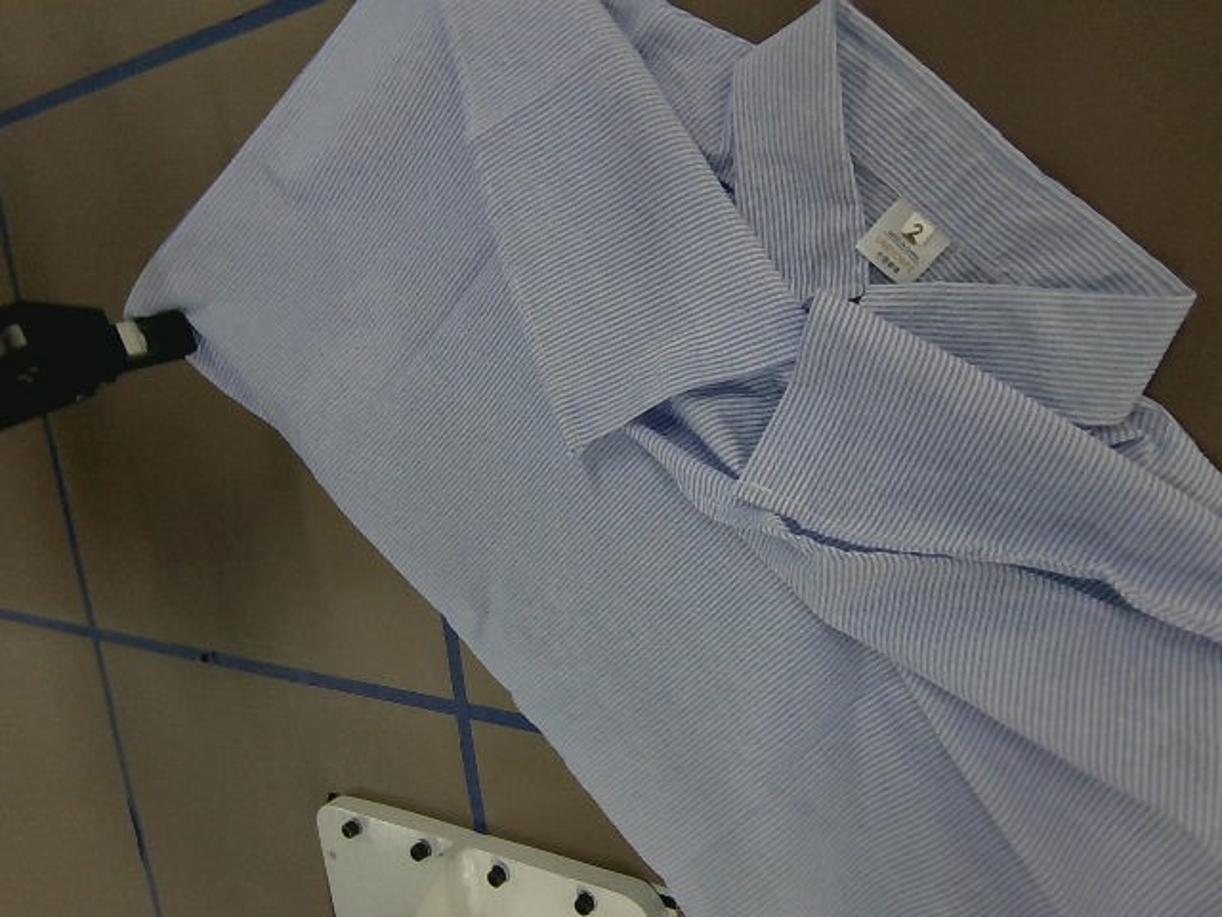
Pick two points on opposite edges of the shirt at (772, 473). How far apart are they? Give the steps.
Real size ≈ 34.0 cm
Endpoints: (521, 705), (1073, 196)
Apparent size = √((1073 - 521)² + (705 - 196)²) = 751 px
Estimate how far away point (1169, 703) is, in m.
0.299
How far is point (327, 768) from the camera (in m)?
0.590
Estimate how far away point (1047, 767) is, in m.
0.323
